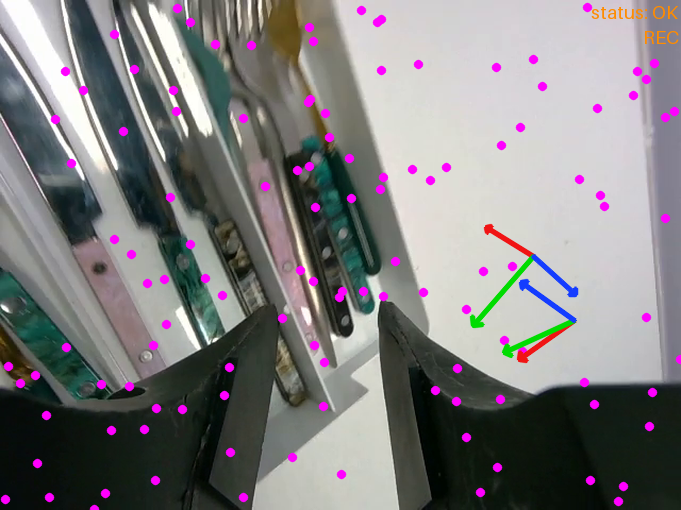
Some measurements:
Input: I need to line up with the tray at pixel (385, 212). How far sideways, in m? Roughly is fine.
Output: Right 0.03 m
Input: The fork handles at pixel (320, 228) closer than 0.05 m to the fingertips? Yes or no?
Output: No
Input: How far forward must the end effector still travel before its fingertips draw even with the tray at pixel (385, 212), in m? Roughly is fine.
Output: 0.10 m
